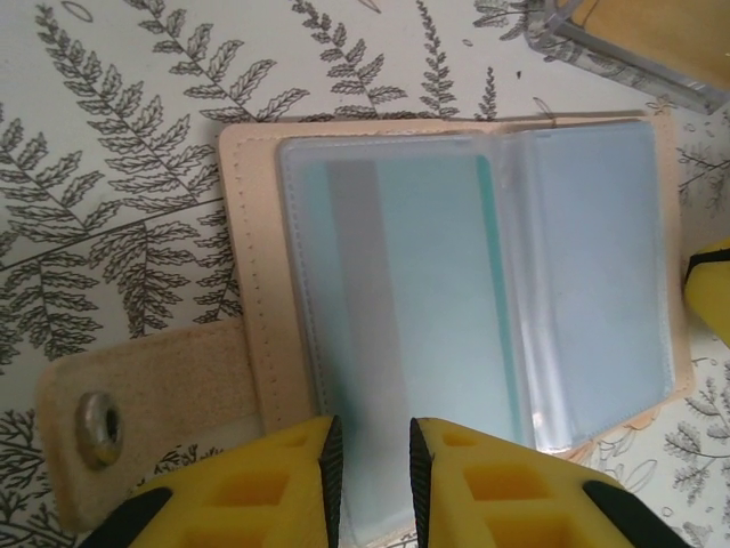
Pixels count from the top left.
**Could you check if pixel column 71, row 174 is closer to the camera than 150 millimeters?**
Yes.

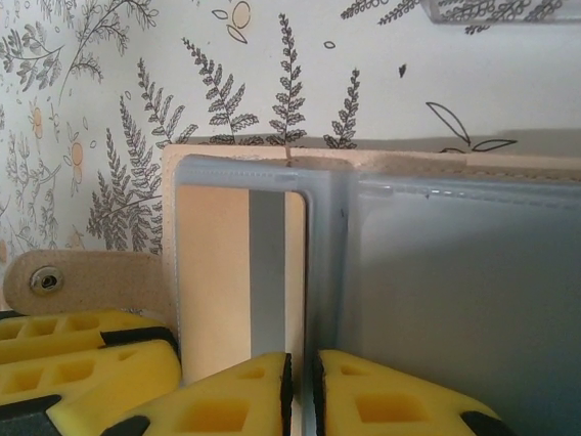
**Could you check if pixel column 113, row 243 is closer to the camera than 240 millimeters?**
Yes.

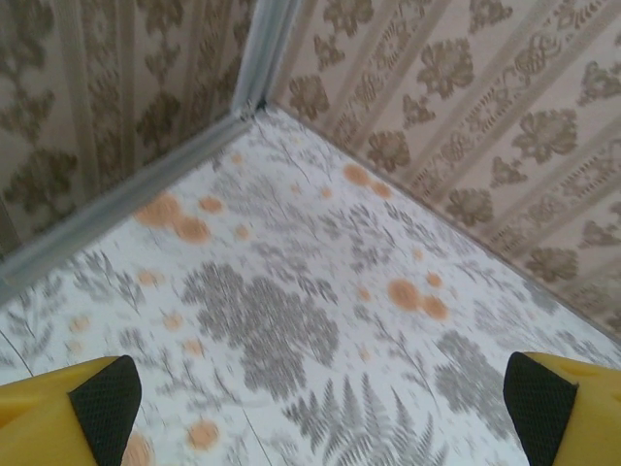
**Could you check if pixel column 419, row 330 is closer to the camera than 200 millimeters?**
No.

